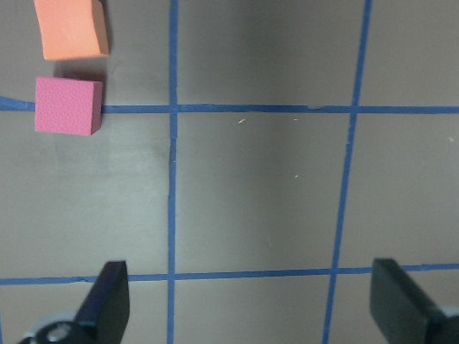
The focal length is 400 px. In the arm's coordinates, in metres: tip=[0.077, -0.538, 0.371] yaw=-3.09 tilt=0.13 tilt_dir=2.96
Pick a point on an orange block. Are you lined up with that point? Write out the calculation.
Orange block: pixel (72, 23)
Going straight down, the gripper lands at: (199, 127)
Gap right in the picture ≈ -0.133 m
Gap up in the picture ≈ 0.123 m
Picture right, in the arm's axes = (cos(yaw), sin(yaw)) = (cos(-3.09), sin(-3.09)) = (-0.999, -0.052)
Picture up, in the arm's axes = (-sin(yaw), cos(yaw)) = (0.052, -0.999)
Move = gap right × picture right + gap up × picture up = -0.133 × (-0.999, -0.052) + 0.123 × (0.052, -0.999) = (0.139, -0.116) m
Goal = tip + move = (0.077, -0.538) + (0.139, -0.116) = (0.216, -0.654) m
Length of the move = √(0.139² + (-0.116)²) = 0.181 m
Lined up (within 0.02 m)? 0.181 ≥ 0.02, so no
